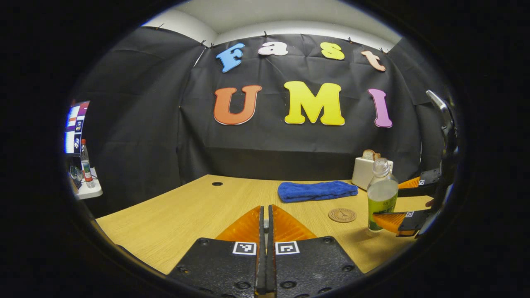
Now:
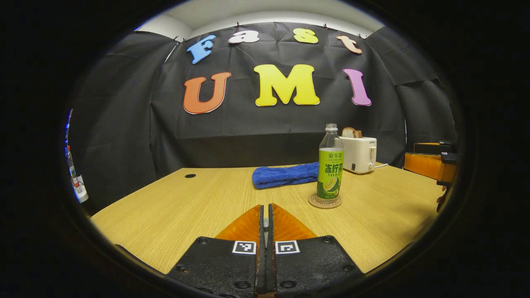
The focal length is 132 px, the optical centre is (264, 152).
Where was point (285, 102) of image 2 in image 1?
[313, 121]
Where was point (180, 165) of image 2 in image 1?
[206, 172]
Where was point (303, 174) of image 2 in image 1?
[325, 192]
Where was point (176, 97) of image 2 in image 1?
[206, 104]
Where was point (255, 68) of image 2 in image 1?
[285, 84]
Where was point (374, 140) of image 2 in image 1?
[391, 163]
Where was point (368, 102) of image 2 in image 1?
[389, 124]
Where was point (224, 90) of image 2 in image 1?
[255, 103]
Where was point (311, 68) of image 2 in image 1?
[338, 88]
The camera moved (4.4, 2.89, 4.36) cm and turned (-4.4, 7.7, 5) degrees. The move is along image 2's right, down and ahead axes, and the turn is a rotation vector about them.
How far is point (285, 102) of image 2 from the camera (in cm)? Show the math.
Match in image 1: (313, 121)
Lens distortion: too large to triangulate
Estimated depth ≈ 60.5 cm
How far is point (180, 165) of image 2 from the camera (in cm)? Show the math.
Match in image 1: (206, 172)
Lens distortion: too large to triangulate
Estimated depth ≈ 67.6 cm
